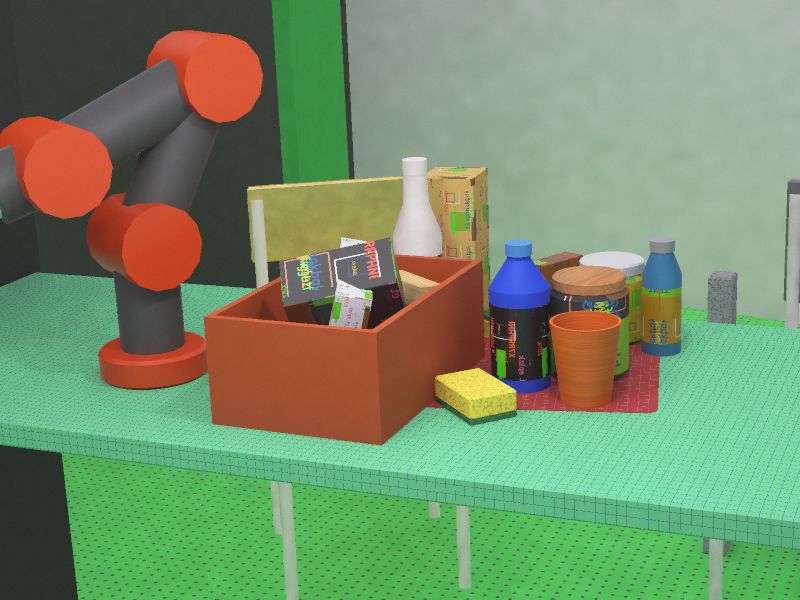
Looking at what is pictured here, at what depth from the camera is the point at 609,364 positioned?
1511 mm

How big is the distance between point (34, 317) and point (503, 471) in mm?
855

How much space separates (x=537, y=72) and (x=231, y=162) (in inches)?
46.55

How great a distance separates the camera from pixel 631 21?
4.980 m

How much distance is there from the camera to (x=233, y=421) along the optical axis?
1.512m

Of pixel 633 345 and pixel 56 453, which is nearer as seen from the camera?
pixel 633 345

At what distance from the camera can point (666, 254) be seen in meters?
1.658

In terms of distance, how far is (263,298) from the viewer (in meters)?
1.589

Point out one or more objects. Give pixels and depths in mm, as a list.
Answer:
- sponge [475,396]: 1485 mm

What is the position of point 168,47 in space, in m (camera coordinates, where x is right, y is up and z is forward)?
(-0.268, 0.292, 1.641)

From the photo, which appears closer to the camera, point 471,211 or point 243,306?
point 243,306

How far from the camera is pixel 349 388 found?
144.2cm

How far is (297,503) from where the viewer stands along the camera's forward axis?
359.7 cm

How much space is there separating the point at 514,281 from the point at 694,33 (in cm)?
353.2

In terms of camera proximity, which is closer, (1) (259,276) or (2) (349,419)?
(2) (349,419)

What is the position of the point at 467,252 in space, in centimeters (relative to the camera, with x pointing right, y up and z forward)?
(8.5, 6.0, 179.7)

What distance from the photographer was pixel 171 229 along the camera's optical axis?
1615 millimetres

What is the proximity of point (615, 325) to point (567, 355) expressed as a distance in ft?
0.196
